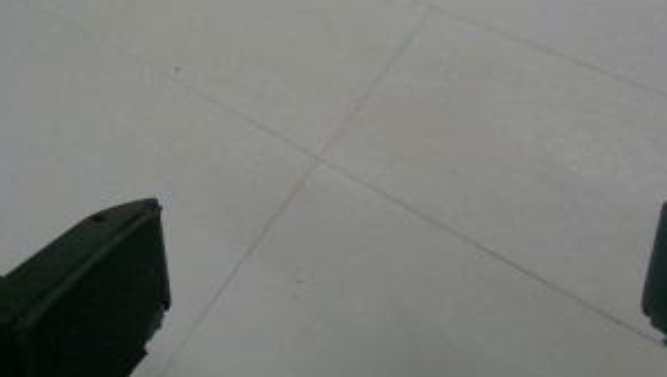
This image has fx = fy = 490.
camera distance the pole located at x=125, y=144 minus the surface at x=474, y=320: Not found
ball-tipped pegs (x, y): No ball-tipped pegs in this image
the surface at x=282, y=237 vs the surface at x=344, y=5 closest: The surface at x=282, y=237
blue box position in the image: Not in the image
